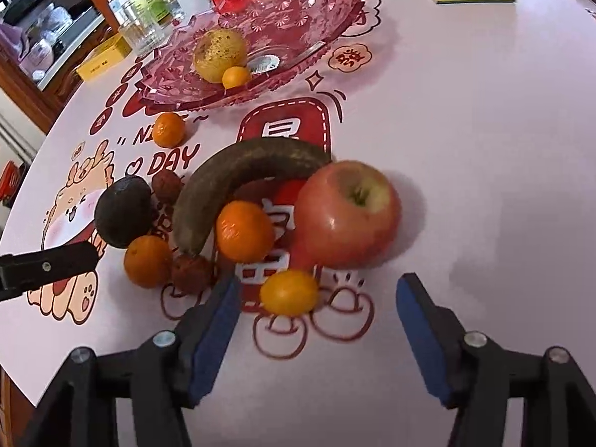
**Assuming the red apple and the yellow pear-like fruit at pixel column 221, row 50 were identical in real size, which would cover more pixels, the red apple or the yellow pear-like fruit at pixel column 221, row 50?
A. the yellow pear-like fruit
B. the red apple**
B. the red apple

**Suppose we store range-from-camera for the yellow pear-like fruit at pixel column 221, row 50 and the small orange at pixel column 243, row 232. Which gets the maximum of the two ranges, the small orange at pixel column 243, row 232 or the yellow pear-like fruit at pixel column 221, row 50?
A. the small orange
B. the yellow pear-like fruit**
B. the yellow pear-like fruit

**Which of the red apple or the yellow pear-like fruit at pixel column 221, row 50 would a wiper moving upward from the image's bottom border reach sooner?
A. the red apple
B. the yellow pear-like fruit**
A. the red apple

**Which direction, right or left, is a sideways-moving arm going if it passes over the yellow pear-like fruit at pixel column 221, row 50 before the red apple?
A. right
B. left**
A. right

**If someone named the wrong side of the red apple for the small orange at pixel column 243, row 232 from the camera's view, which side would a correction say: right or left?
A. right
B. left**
B. left

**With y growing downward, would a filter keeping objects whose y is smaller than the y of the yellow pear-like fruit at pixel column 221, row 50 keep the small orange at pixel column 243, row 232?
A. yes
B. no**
B. no

